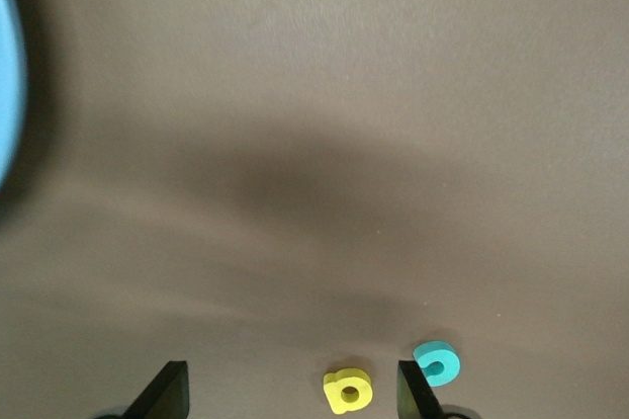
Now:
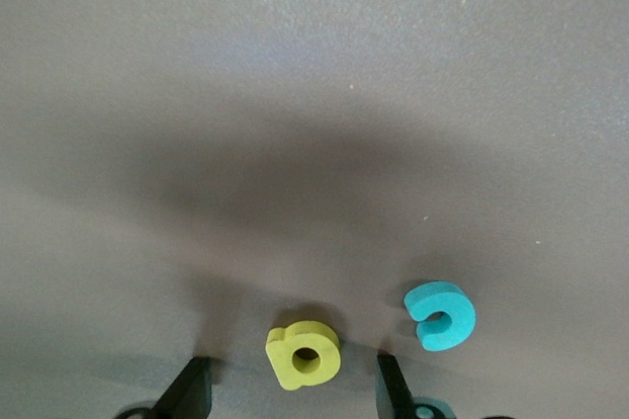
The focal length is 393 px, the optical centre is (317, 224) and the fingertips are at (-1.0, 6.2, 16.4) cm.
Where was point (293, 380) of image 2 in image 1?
[341, 407]
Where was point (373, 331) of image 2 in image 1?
[393, 374]
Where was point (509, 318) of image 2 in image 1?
[483, 365]
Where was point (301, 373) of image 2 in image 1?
[346, 402]
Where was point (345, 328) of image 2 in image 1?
[374, 372]
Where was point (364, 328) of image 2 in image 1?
[387, 372]
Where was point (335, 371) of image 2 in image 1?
[369, 401]
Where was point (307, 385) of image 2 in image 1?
[350, 410]
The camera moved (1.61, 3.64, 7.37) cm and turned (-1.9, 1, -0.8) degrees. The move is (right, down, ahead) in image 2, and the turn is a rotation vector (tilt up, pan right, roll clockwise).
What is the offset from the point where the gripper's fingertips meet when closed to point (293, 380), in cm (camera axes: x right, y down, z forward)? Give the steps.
In image 1: (341, 407)
Lens distortion: small
Corrected for the turn = (341, 407) rotated by (1.9, -1, 0.8) degrees = (331, 391)
Disparity in x = 331 - 293 = 38 px
Pixels from centre = 331 - 317 = 14 px
Depth = (focal length * move right - pixels from centre * move ahead) / disparity = (393 * 1.61 - 14 * 7.37) / 38 = (632.73 - 103.18) / 38 = 529.55 / 38 = 13.9 cm
Right of the camera = (x - centre x) * depth / focal length = (293 - 317) * 13.9 / 393 = -0.8 cm
Down from the camera = (y - centre y) * depth / focal length = (380 - 224) * 13.9 / 393 = 5.5 cm
From the fingertips = (right, down, depth) - fingertips = (-0.8, 5.5, 13.9) - (-1.0, 6.2, 16.4) = (0.2, -0.7, -2.5) cm
Between the fingers? yes
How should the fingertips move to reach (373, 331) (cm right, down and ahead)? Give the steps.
In image 1: (393, 374)
Lens distortion: small
Corrected for the turn = (393, 374) rotated by (1.9, -1, 0.8) degrees = (383, 360)
Disparity in y = 360 - 331 = 29 px
Pixels from centre = 360 - 224 = 136 px
Depth = (focal length * move down - pixels from centre * move ahead) / disparity = (393 * 3.64 - 136 * 7.37) / 29 = (1430.52 - 1002.32) / 29 = 428.2 / 29 = 14.8 cm
Right of the camera = (x - centre x) * depth / focal length = (373 - 317) * 14.8 / 393 = 2.1 cm
Down from the camera = (y - centre y) * depth / focal length = (331 - 224) * 14.8 / 393 = 4.0 cm
From the fingertips = (right, down, depth) - fingertips = (2.1, 4.0, 14.8) - (-1.0, 6.2, 16.4) = (3.1, -2.2, -1.6) cm
Between the fingers? no
